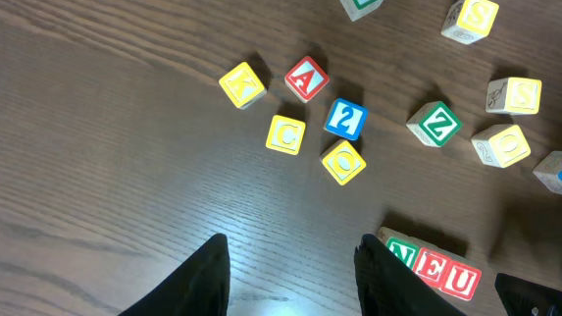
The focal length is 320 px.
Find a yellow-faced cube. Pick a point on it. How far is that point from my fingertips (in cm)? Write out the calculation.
Where the fingertips would meet: pixel (286, 252), depth ≈ 9.5 cm
Yellow-faced cube: pixel (342, 162), depth ≈ 28.1 cm
Forward = object depth - fingertip depth = 28.1 - 9.5 = 18.6 cm
Right of the fingertips ≈ 4.8 cm
Down from the fingertips ≈ -1.4 cm
Straight-line distance = √(forward² + right² + down²) = √(18.6² + 4.8² + (-1.4)²) = 19.3 cm
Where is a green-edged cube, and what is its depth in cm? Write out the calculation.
Location: (434, 124)
Edge pixels: (420, 110), (449, 138)
Size in pixels = √((449 - 420)² + (138 - 110)²) = 40 px
True size ≈ 3.5 cm
Distance from the camera = focal length × true size / size in pixels = 320 × 3.5 / 40 = 28.0 cm
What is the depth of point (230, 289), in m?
0.318
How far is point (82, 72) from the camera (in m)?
0.309
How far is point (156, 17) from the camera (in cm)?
30.6
